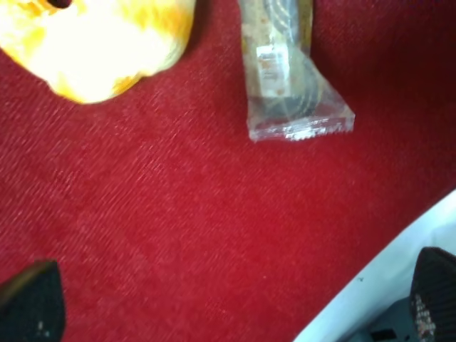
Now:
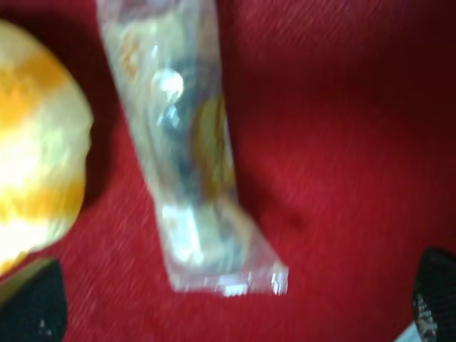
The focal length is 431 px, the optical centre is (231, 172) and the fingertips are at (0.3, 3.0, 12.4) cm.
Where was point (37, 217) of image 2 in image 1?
[166, 32]
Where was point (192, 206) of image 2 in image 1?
[288, 40]
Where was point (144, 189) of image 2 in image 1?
[231, 46]
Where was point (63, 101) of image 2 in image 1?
out of view
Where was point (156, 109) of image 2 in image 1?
out of view
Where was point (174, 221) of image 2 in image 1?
[268, 58]
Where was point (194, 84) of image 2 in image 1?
out of view
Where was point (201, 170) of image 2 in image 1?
[297, 12]
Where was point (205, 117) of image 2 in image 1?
out of view
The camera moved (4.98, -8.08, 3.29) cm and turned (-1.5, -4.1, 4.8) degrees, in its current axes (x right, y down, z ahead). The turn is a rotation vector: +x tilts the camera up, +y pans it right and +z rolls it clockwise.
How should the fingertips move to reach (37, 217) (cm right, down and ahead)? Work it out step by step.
Match in image 1: (166, 32)
Lens distortion: small
With the camera's turn undone = (166, 32) rotated by (1.5, 4.1, -4.8) degrees = (185, 25)
Parallax in y = 25 - 217 = -192 px
Pixels from centre = 25 - 172 = -147 px
Depth = (focal length * move down - pixels from centre * move ahead) / parallax = (431 * (-8.08) - (-147) * 3.29) / (-192) = (-3482.48 - (-483.63)) / (-192) = -2998.85 / (-192) = 15.6 cm
Right of the camera = (x - centre x) * depth / focal length = (37 - 231) * 15.6 / 431 = -7.0 cm
Down from the camera = (y - centre y) * depth / focal length = (217 - 172) * 15.6 / 431 = 1.6 cm
From the fingertips = (right, down, depth) - fingertips = (-7.0, 1.6, 15.6) - (0.3, 3.0, 12.4) = (-7.3, -1.4, 3.2) cm
Would closing now pinch that exact spot? no
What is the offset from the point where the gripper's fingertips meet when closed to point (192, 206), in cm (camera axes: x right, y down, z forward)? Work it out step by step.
Match in image 1: (288, 40)
Lens distortion: small
With the camera's turn undone = (288, 40) rotated by (1.5, 4.1, -4.8) degrees = (308, 20)
Parallax in y = 20 - 206 = -186 px
Pixels from centre = 20 - 172 = -152 px
Depth = (focal length * move down - pixels from centre * move ahead) / parallax = (431 * (-8.08) - (-152) * 3.29) / (-186) = (-3482.48 - (-500.08)) / (-186) = -2982.4 / (-186) = 16.0 cm
Right of the camera = (x - centre x) * depth / focal length = (192 - 231) * 16.0 / 431 = -1.4 cm
Down from the camera = (y - centre y) * depth / focal length = (206 - 172) * 16.0 / 431 = 1.3 cm
From the fingertips = (right, down, depth) - fingertips = (-1.4, 1.3, 16.0) - (0.3, 3.0, 12.4) = (-1.7, -1.7, 3.6) cm
Would closing now pinch that exact spot? no
